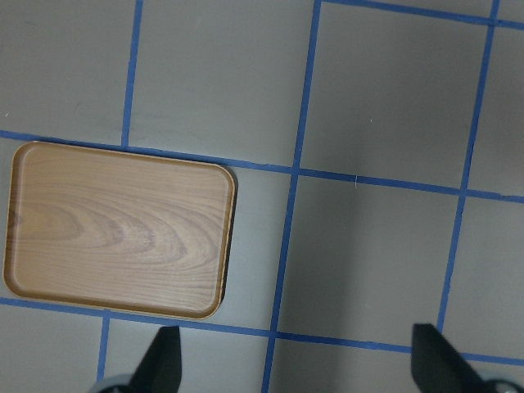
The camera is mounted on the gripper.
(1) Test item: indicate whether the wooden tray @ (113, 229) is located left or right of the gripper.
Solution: Left
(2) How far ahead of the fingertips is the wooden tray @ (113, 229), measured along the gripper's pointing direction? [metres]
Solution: 0.377 meters
